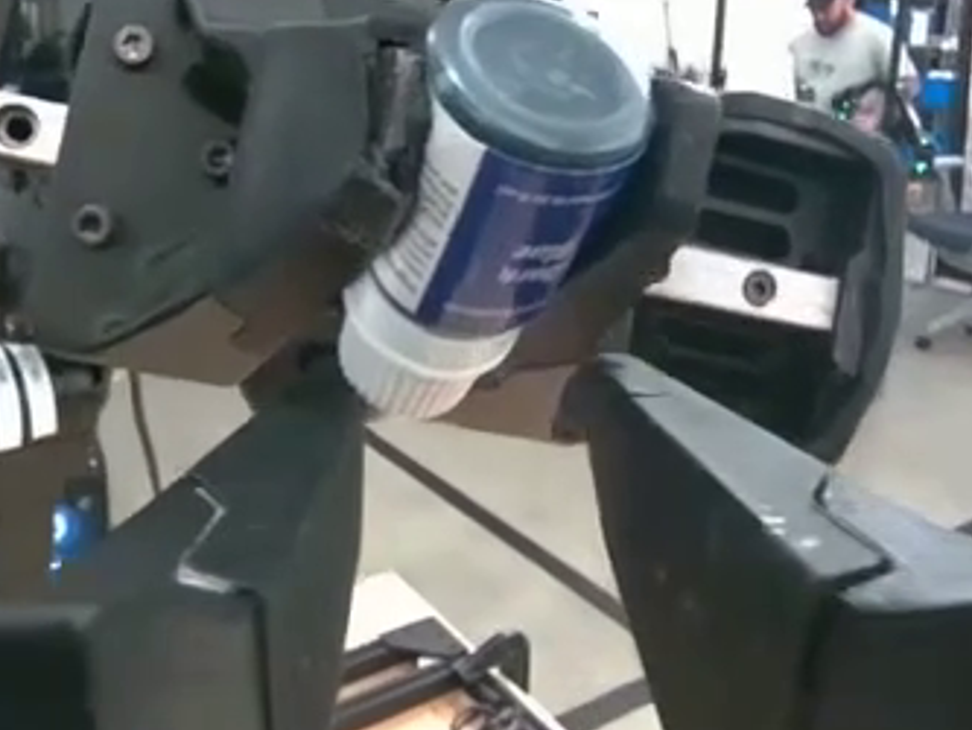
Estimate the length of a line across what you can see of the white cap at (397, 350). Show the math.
Actual size ~ 1.4 cm
Opposite edges: (342, 329), (473, 381)
Size in pixels = sqrt((473 - 342)**2 + (381 - 329)**2) = 141 px
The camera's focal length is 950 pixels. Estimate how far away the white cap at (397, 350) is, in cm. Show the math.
Depth = focal length * actual size / size in pixels = 950 * 1.4 / 141 = 9.4 cm
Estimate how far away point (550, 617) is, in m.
2.380
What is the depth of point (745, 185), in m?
0.162
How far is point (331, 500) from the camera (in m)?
0.077
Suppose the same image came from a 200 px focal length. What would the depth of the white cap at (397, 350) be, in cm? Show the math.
Depth = focal length * actual size / size in pixels = 200 * 1.4 / 141 = 2.0 cm
